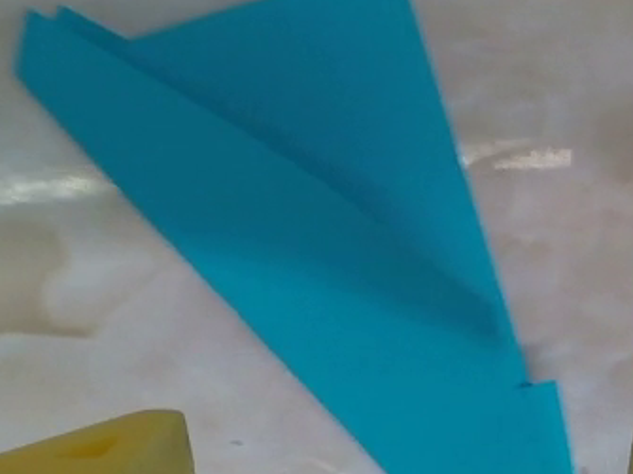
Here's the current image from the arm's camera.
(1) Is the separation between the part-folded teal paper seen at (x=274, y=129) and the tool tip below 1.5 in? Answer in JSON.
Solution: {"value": false}
